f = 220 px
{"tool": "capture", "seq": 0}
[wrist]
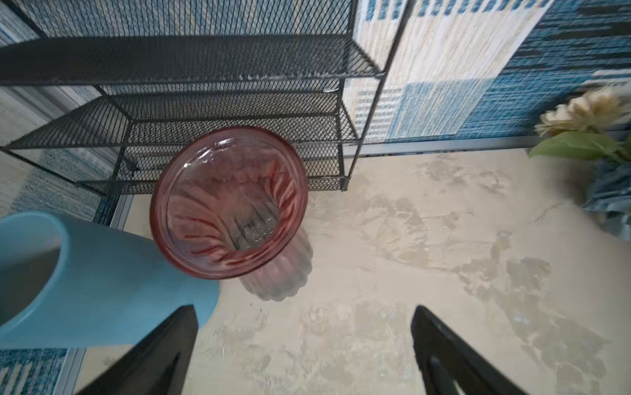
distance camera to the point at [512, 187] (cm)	37.5
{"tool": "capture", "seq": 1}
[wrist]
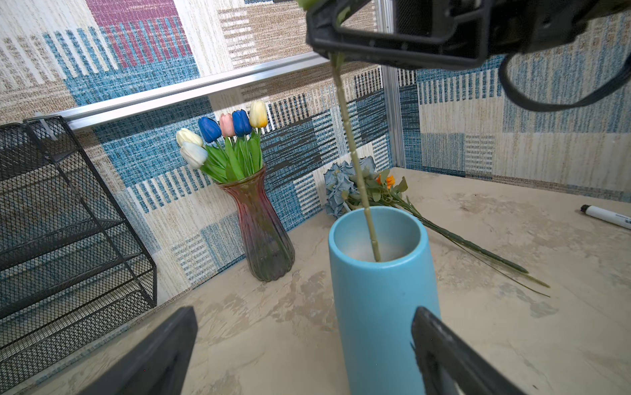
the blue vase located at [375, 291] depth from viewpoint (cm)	14.8
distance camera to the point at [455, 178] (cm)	65.0
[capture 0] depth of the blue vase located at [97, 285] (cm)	13.9
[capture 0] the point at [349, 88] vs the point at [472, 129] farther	point at [472, 129]
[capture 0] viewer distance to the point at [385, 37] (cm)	25.4
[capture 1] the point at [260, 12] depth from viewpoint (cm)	49.0
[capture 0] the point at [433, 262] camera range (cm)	32.8
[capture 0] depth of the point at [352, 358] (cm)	28.2
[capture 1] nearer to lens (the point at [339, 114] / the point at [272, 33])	point at [272, 33]
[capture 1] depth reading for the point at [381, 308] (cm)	15.2
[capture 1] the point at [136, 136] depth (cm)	41.2
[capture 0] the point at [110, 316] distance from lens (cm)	15.5
